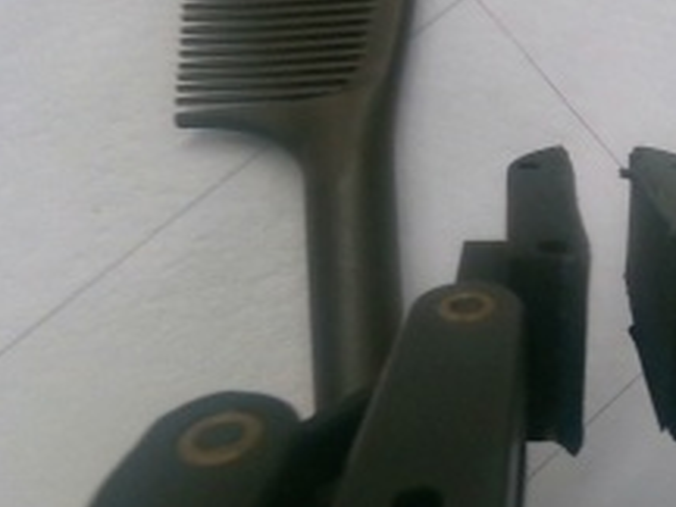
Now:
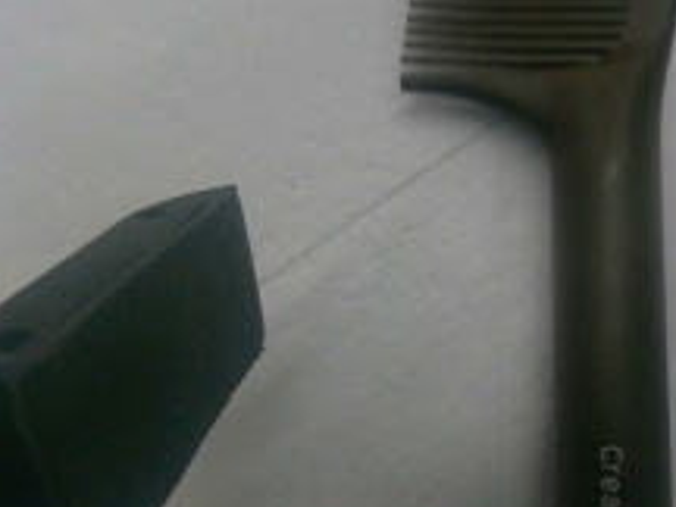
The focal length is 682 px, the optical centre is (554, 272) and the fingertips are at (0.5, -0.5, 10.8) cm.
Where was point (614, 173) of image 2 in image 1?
[348, 184]
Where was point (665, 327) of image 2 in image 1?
[401, 301]
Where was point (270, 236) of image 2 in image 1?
[82, 254]
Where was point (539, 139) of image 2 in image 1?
[294, 160]
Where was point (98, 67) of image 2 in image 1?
out of view
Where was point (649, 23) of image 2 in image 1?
[379, 56]
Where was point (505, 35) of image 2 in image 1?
[263, 74]
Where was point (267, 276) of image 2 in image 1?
[81, 288]
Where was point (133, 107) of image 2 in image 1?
out of view
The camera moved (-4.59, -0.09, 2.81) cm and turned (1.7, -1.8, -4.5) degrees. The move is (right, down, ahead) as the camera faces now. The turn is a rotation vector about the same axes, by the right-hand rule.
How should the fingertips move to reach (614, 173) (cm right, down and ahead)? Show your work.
In image 1: (348, 184)
Lens distortion: small
With the camera's turn undone = (348, 184) rotated by (-1.7, 1.8, 4.5) degrees = (378, 190)
Disparity in x = 378 − 614 = -236 px
Pixels from centre = 378 − 554 = -176 px
Depth = (focal length × move right − pixels from centre × move ahead) / disparity = (682 × (-4.59) − (-176) × 2.81) / (-236) = (-3130.38 − (-494.56)) / (-236) = -2635.82 / (-236) = 11.2 cm
Right of the camera = (x − centre x) × depth / focal length = (614 − 554) × 11.2 / 682 = 1.0 cm
Down from the camera = (y − centre y) × depth / focal length = (173 − 272) × 11.2 / 682 = -1.6 cm
Offset = (right, down, depth) − fingertips = (1.0, -1.6, 11.2) − (0.5, -0.5, 10.8) = (0.5, -1.1, 0.4) cm
Between the fingers? maybe
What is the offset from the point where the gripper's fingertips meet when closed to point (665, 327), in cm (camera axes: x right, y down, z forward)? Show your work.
In image 1: (401, 301)
Lens distortion: small
With the camera's turn undone = (401, 301) rotated by (-1.7, 1.8, 4.5) degrees = (421, 310)
Disparity in x = 421 − 665 = -244 px
Pixels from centre = 421 − 554 = -133 px
Depth = (focal length × move right − pixels from centre × move ahead) / disparity = (682 × (-4.59) − (-133) × 2.81) / (-244) = (-3130.38 − (-373.73)) / (-244) = -2756.65 / (-244) = 11.3 cm
Right of the camera = (x − centre x) × depth / focal length = (665 − 554) × 11.3 / 682 = 1.8 cm
Down from the camera = (y − centre y) × depth / focal length = (327 − 272) × 11.3 / 682 = 0.9 cm
Offset = (right, down, depth) − fingertips = (1.8, 0.9, 11.3) − (0.5, -0.5, 10.8) = (1.3, 1.4, 0.5) cm
Between the fingers? maybe
